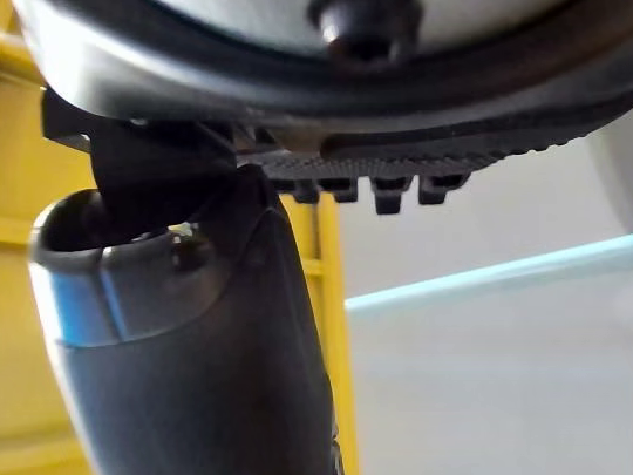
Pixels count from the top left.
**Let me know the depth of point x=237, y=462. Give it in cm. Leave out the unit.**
7.1

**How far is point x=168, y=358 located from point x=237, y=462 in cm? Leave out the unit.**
2.5

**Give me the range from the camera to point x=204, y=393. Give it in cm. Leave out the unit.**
6.9

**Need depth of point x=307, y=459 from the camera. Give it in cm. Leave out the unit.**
7.6

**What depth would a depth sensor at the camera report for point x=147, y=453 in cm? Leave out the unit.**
7.1

